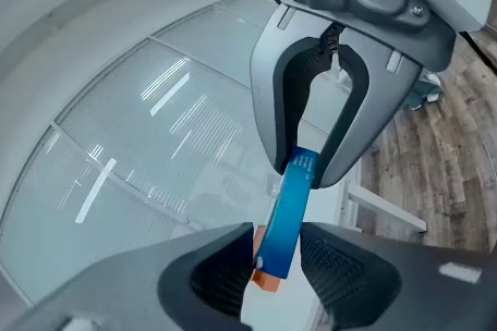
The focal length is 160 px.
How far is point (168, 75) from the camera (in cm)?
108.8
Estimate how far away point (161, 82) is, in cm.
104.6
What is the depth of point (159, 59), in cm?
110.7
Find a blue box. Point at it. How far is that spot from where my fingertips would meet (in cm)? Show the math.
Where the fingertips would meet: pixel (284, 220), depth ≈ 11.0 cm
Blue box: pixel (281, 219), depth ≈ 9.7 cm
Ahead = object depth − fingertip depth = 9.7 − 11.0 = -1.3 cm
Right of the fingertips ≈ -0.2 cm
Down from the fingertips ≈ -0.7 cm
Total distance = √(ahead² + right² + down²) = √((-1.3)² + (-0.2)² + (-0.7)²) = 1.5 cm
